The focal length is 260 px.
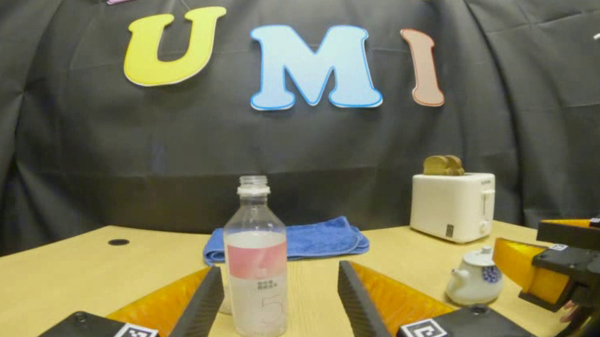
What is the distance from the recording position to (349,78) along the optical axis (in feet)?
2.253

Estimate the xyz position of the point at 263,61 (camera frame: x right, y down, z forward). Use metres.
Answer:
(-0.100, -0.344, 0.661)

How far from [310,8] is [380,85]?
0.373m

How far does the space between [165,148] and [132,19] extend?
593mm

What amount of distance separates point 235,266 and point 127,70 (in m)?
0.779

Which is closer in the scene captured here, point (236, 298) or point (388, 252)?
point (236, 298)

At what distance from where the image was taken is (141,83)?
24.77 inches

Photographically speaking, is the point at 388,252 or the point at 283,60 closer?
the point at 388,252

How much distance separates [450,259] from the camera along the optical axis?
407 millimetres

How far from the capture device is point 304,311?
288mm

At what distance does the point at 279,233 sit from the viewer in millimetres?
232

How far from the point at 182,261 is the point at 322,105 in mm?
557

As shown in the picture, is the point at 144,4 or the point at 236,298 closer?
the point at 236,298

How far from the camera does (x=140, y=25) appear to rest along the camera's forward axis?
624 millimetres

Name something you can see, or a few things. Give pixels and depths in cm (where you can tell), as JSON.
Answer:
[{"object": "wooden table", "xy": [23, 280]}, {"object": "clear water bottle", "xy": [256, 264]}, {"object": "teapot", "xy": [475, 278], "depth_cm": 22.7}]

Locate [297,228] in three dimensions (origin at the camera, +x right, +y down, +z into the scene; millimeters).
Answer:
(-4, 178, 655)

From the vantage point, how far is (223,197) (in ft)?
2.163

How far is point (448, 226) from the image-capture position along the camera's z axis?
1.665 feet
